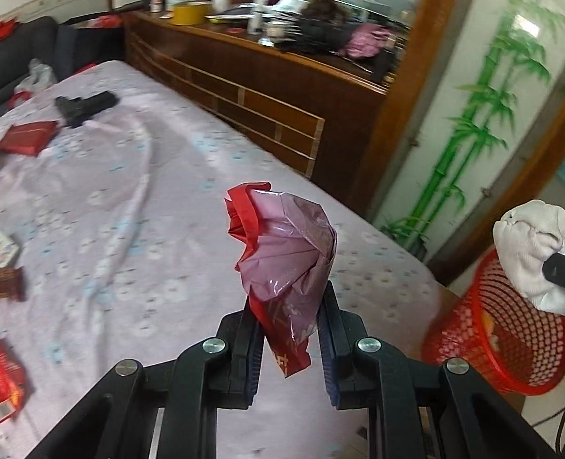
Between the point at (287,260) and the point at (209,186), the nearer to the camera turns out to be the point at (287,260).
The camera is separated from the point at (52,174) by 13 in.
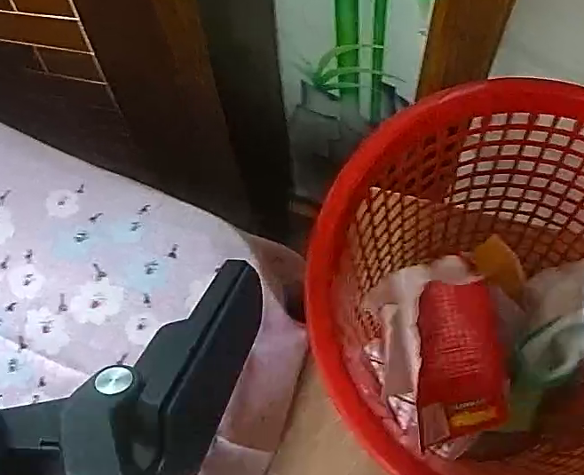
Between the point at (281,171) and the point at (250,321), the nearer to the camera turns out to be the point at (250,321).
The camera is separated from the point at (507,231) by 13 in.
